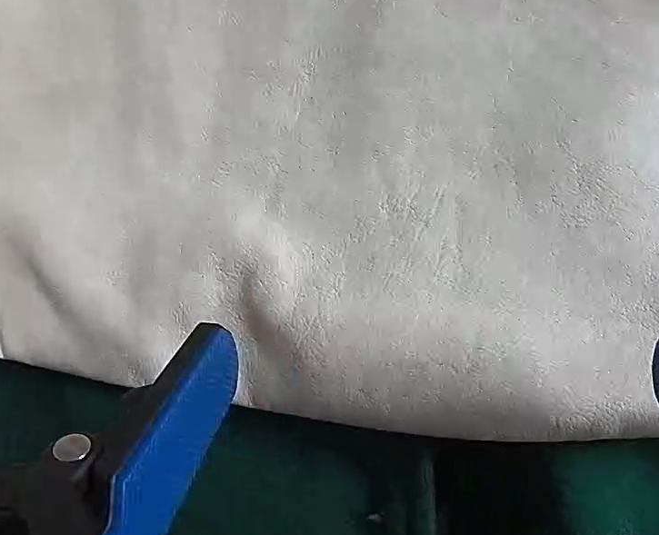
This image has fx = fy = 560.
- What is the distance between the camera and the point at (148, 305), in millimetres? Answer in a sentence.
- The depth of the point at (148, 305) is 147 millimetres.
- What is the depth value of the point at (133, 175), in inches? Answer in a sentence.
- In camera coordinates, the point at (133, 175) has a depth of 5.9 inches.
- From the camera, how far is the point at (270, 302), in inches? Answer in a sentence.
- Along the camera's viewing axis, the point at (270, 302) is 5.5 inches out.
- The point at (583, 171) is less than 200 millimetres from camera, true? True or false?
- true
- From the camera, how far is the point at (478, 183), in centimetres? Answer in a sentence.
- The point at (478, 183) appears at a camera distance of 13.5 centimetres.
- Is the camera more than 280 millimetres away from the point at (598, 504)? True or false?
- false
